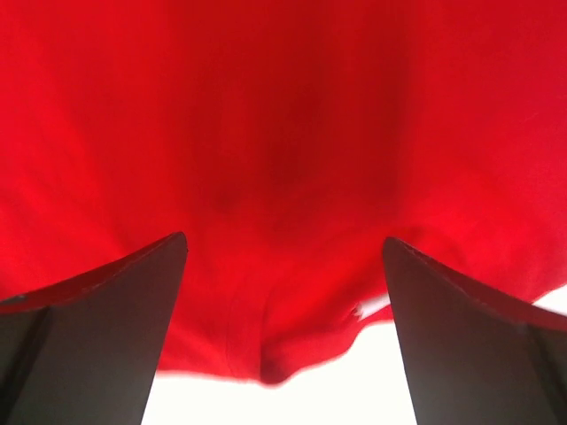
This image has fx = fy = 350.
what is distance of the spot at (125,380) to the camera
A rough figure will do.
96 mm
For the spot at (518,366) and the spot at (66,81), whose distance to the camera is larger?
the spot at (66,81)
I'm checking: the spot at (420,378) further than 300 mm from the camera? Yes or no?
no
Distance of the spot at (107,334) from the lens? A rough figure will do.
86 mm
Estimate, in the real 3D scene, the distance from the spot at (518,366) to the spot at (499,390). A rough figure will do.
9 mm
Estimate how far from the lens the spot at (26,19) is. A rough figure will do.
130 mm
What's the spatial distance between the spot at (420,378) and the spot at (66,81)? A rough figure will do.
176 mm
